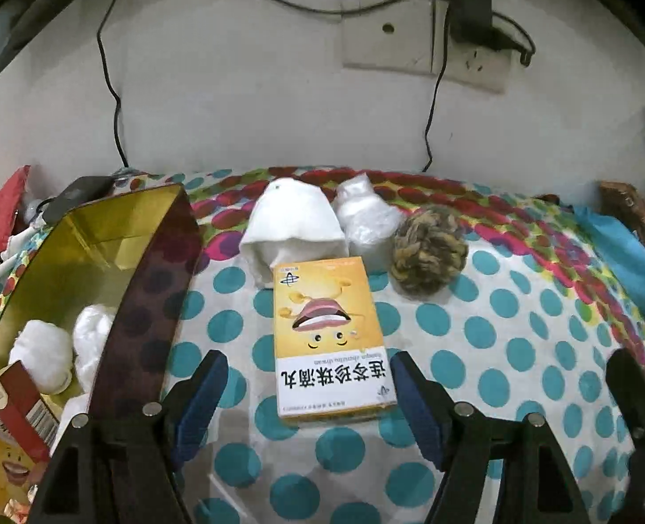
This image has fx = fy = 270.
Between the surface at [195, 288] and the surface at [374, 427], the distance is 15.1 cm.
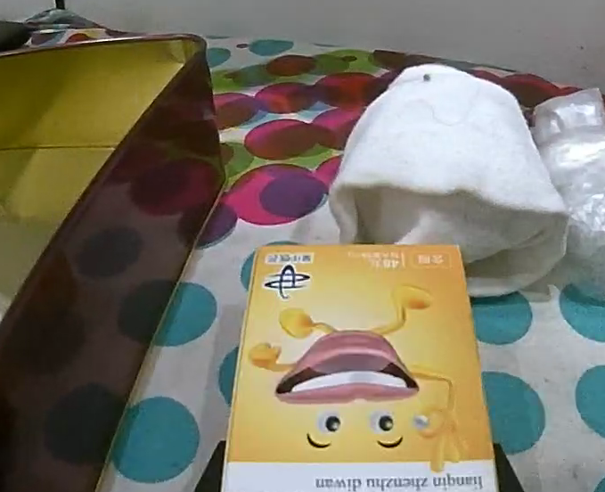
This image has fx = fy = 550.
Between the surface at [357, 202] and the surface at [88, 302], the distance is 7.1 cm.
